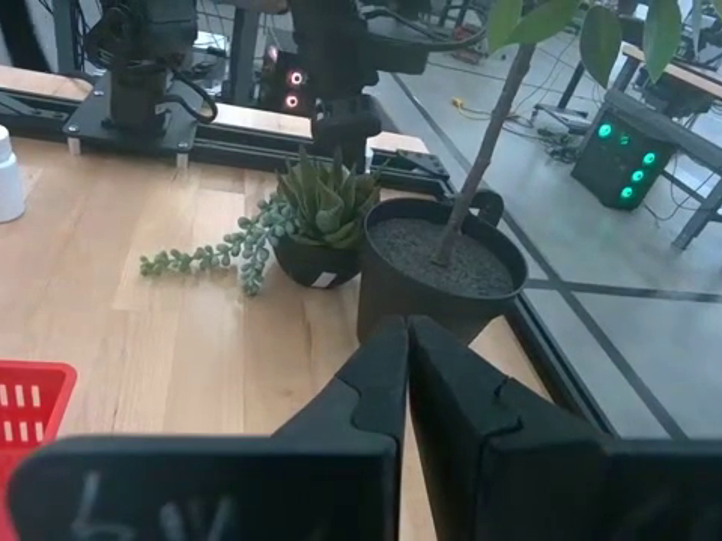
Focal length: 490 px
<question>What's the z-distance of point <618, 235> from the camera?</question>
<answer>Its depth is about 10 ft.</answer>
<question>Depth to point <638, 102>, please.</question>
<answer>It's about 11 ft away.</answer>
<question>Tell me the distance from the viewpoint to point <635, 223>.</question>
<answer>Somewhere near 10 ft.</answer>
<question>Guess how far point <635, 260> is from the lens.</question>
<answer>It's roughly 9 ft from the lens.</answer>
